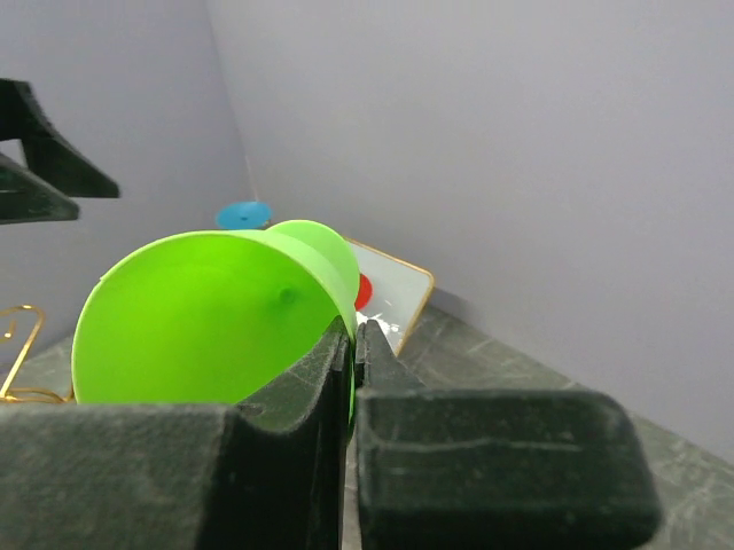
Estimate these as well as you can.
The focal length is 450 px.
the surface at 149,379 vs the surface at 681,126 nearer camera = surface at 149,379
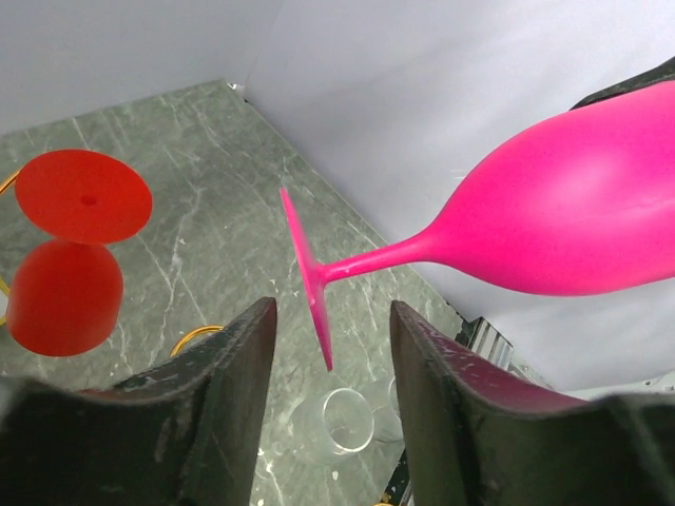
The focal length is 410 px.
the surface at 40,37 vs the surface at 554,209 nearer camera = surface at 554,209
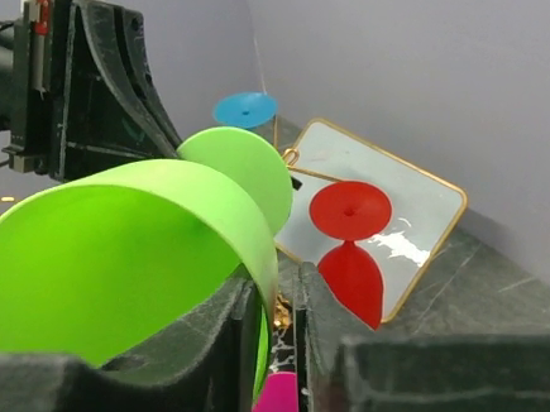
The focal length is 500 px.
the surface at 468,191 vs the surface at 3,284 nearer camera = surface at 3,284
